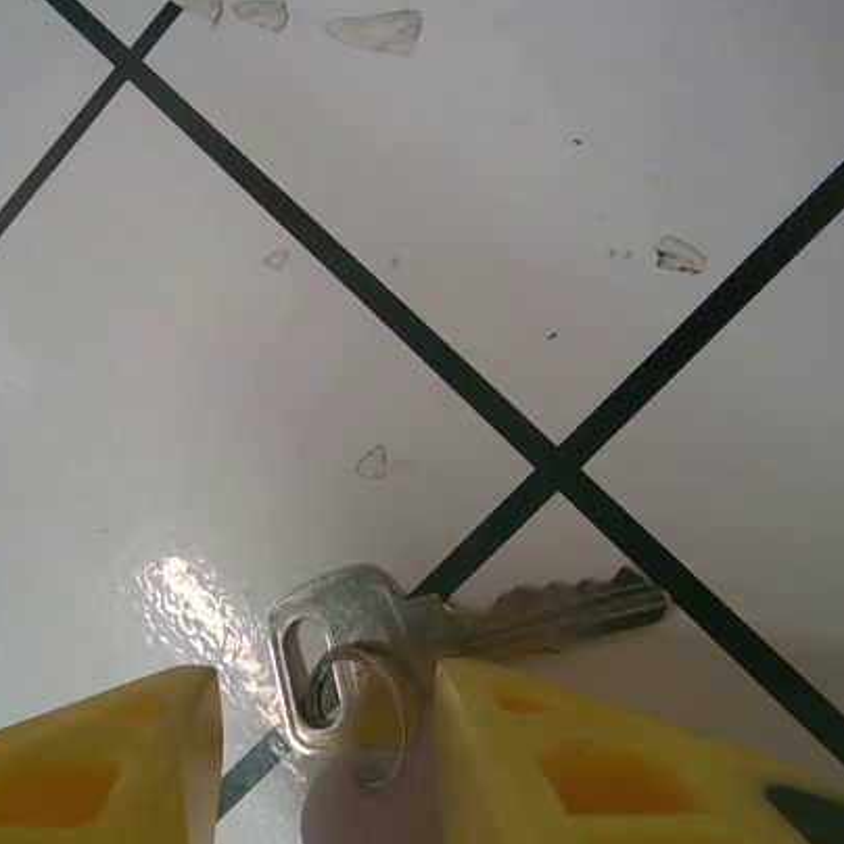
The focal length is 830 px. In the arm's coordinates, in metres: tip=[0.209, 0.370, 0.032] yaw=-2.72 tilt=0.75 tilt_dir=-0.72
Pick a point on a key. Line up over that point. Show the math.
Key: pixel (358, 606)
Spot straight below the gripper: (381, 683)
Offset right in the image: about -0.003 m
Offset up in the image: about 0.010 m
Image right, in the arm's axes = (cos(yaw), sin(yaw)) = (cos(-2.72), sin(-2.72)) = (-0.912, -0.409)
Image up, in the arm's axes = (-sin(yaw), cos(yaw)) = (0.409, -0.912)
Move = offset right * image right + offset up * image up = -0.003 * (-0.912, -0.409) + 0.010 * (0.409, -0.912) = (0.007, -0.008) m
Target = tip + move = (0.209, 0.370) + (0.007, -0.008) = (0.216, 0.362) m
Length of the move = sqrt(0.007^2 + (-0.008)^2) = 0.011 m
Already lined up (within 0.02 m)? 0.011 < 0.02, so yes
